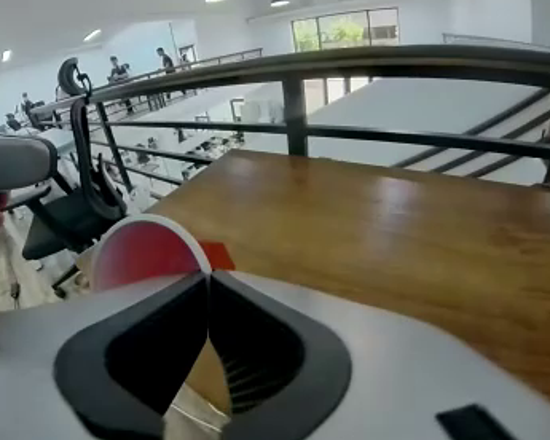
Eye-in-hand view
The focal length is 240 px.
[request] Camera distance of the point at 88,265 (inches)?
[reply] 16.1 in
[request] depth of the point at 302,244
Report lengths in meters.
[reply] 0.460 m
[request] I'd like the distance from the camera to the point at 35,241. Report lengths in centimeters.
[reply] 82.0 cm
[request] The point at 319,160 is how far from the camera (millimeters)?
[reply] 694 mm
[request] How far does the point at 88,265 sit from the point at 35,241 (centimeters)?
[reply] 84.9 cm
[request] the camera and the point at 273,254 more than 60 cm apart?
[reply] no
